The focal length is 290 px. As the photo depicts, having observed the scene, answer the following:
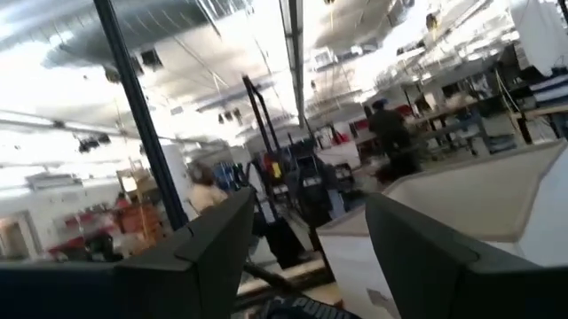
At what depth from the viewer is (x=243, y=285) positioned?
908 millimetres

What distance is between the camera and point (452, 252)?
0.202 ft

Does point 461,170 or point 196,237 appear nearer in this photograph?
point 196,237

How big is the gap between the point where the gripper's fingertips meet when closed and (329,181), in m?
0.570

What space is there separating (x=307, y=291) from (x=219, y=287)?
0.749m

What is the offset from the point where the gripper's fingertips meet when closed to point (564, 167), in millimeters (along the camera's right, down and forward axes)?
(348, -9, 254)

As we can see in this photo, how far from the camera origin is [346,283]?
460 millimetres

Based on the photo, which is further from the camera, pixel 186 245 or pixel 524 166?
pixel 524 166

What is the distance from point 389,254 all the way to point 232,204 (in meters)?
0.051

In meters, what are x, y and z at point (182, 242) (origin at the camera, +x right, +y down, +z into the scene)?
(-0.023, 0.019, 0.067)

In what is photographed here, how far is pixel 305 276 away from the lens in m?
0.788

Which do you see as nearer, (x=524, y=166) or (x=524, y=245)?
(x=524, y=245)

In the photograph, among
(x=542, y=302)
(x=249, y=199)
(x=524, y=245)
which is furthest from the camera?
(x=524, y=245)

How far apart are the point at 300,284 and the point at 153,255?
773 mm

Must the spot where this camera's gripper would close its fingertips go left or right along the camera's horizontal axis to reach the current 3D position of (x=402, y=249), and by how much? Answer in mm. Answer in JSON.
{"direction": "right", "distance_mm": 23}

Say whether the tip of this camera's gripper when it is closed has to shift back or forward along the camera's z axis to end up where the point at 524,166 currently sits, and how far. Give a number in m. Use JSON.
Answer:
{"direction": "forward", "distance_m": 0.347}

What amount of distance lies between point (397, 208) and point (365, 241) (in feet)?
1.106

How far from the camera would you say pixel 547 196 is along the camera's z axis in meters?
0.311

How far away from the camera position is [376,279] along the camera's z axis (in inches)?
15.90

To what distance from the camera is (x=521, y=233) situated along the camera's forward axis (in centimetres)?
24.9

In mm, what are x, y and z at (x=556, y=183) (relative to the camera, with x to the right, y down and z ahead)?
(326, 28, 340)

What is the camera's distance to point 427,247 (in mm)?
69

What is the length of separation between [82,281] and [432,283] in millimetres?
69

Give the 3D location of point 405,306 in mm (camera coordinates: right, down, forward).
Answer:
(34, 41, 80)

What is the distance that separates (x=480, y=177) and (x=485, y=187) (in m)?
0.019

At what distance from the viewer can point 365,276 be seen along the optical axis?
420 mm

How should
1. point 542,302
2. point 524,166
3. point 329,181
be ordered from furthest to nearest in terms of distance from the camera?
point 329,181
point 524,166
point 542,302
